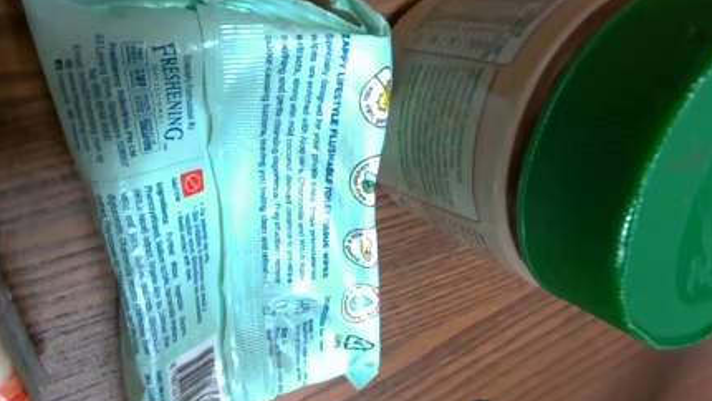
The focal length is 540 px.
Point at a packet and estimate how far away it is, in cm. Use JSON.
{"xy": [221, 82], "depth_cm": 10.4}
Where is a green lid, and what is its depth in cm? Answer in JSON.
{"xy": [676, 176], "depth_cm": 8.4}
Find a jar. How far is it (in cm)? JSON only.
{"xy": [613, 106], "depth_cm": 8.5}
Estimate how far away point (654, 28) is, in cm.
8.4
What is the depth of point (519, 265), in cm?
11.3
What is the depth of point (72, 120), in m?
0.099
